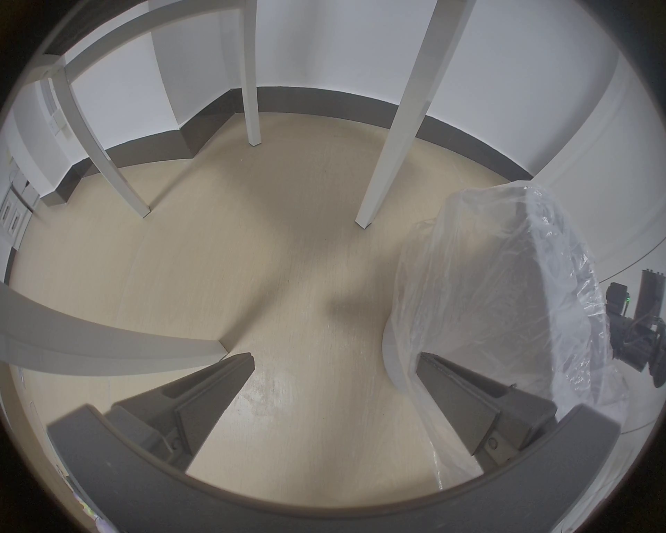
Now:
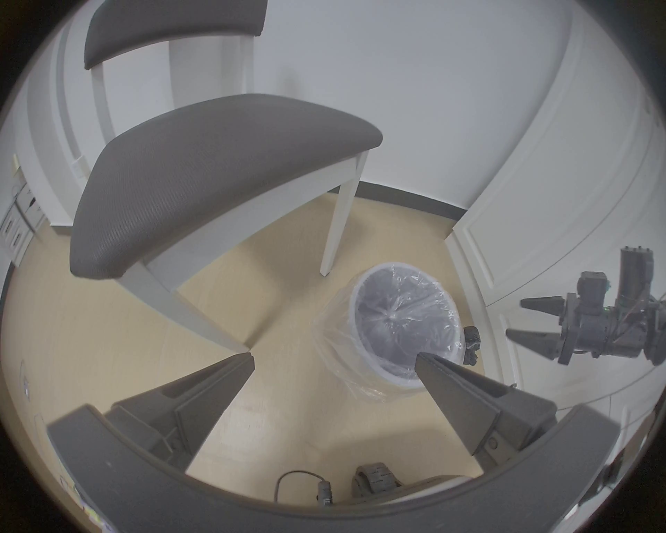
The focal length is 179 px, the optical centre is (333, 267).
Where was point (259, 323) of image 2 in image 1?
[246, 305]
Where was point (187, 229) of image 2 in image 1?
moved
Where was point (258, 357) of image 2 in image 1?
hidden
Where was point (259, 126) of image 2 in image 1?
out of view
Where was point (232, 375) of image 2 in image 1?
on the gripper
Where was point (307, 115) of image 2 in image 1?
out of view
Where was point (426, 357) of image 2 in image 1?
on the gripper
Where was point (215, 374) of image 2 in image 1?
on the gripper
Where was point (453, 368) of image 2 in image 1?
on the gripper
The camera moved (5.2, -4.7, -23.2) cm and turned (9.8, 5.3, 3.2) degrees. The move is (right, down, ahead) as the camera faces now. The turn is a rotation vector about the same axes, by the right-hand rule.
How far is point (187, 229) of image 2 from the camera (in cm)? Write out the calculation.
In image 1: it moved, so can't triangulate
Estimated depth ≈ 9.5 cm
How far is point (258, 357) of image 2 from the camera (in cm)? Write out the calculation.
In image 1: hidden, so can't triangulate
Estimated depth ≈ 41.4 cm
